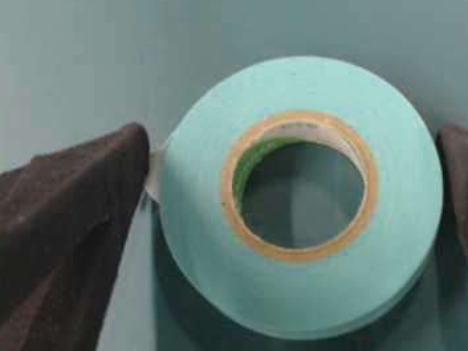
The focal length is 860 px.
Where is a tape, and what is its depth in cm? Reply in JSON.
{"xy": [318, 292], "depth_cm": 15.4}
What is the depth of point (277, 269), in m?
0.156
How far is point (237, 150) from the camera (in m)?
0.164
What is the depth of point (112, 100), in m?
0.183
